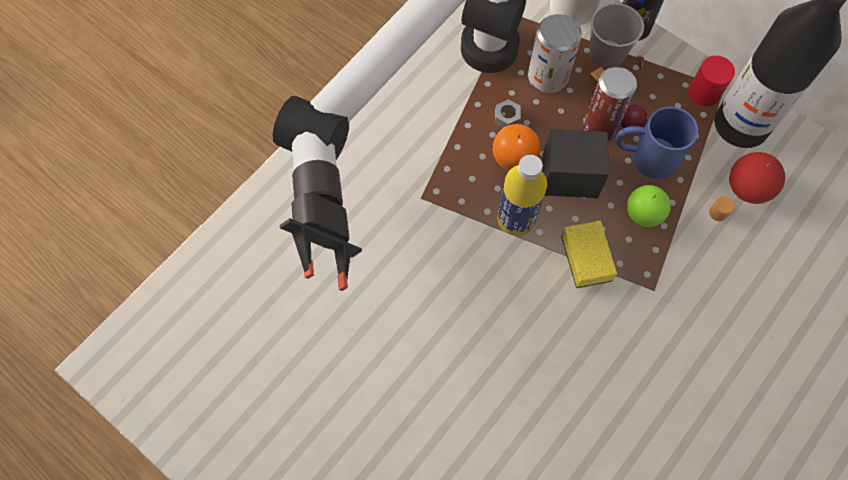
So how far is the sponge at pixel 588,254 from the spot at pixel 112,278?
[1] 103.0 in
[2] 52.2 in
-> 2
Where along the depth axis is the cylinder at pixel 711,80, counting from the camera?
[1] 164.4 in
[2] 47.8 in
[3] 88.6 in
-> 2
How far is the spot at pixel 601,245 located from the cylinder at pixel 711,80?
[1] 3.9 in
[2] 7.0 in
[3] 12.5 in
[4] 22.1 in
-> 3
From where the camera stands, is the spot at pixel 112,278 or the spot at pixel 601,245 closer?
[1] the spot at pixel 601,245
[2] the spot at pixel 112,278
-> 1
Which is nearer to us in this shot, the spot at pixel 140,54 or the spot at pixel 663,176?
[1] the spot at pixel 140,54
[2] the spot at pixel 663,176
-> 2
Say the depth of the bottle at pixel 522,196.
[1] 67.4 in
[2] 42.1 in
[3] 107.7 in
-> 2
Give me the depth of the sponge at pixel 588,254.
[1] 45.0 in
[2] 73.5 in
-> 1
